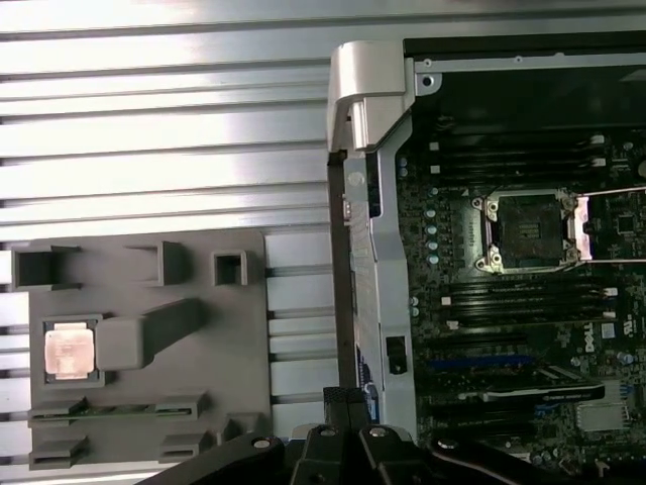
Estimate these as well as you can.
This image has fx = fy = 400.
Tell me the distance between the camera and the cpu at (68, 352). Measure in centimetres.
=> The depth is 35.1 cm.
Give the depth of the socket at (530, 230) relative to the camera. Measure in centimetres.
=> 36.2 cm from the camera.
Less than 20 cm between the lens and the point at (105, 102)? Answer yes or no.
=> no
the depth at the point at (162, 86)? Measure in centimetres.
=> I'd say 38.2 cm.
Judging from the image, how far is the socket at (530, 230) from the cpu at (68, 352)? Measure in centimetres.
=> Roughly 42.8 cm in a straight line.
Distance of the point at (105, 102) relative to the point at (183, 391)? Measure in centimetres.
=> Around 28.3 cm, point to point.
